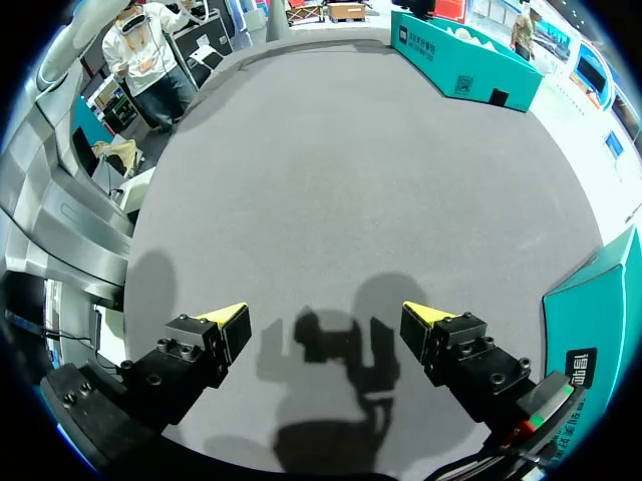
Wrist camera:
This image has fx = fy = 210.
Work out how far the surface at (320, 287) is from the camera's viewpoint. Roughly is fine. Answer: 21 centimetres
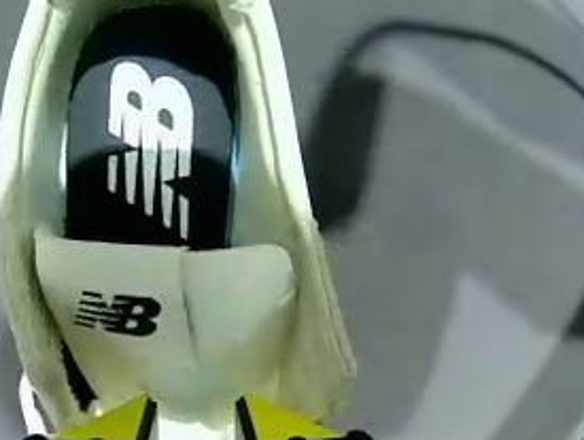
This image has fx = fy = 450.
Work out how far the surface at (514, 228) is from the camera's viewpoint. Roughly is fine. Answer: 25 centimetres
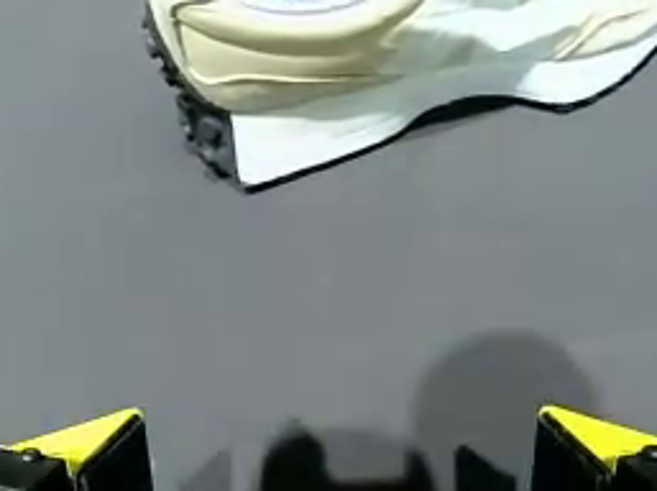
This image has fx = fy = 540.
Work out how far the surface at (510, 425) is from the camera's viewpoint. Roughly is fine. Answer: 19 centimetres
